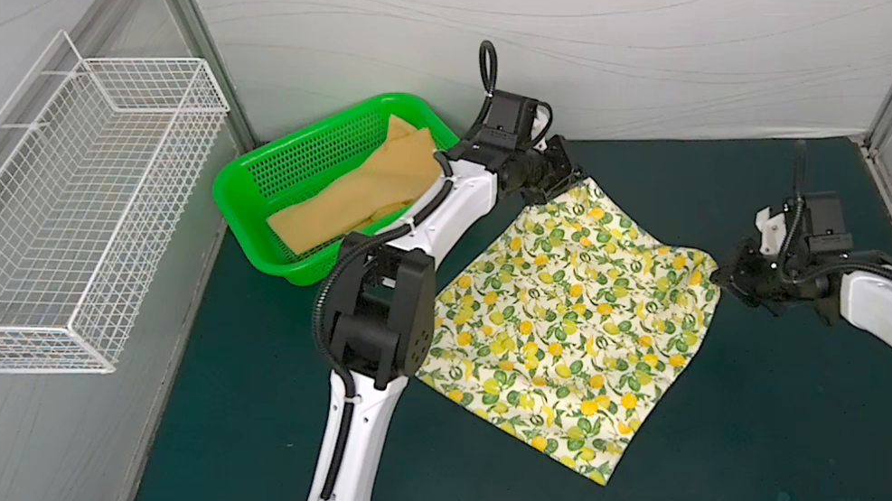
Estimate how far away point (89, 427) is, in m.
0.821
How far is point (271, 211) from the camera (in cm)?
112.4
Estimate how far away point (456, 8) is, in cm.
106.5
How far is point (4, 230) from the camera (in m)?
0.658
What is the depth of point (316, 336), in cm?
57.2
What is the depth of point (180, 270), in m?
1.035
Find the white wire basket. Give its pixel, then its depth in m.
(51, 238), 0.702 m
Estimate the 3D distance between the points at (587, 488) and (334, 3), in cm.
81.0
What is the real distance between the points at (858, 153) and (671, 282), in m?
0.514
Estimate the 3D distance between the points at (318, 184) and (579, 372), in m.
0.562
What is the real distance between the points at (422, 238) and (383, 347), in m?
0.110
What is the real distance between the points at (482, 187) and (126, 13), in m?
0.535
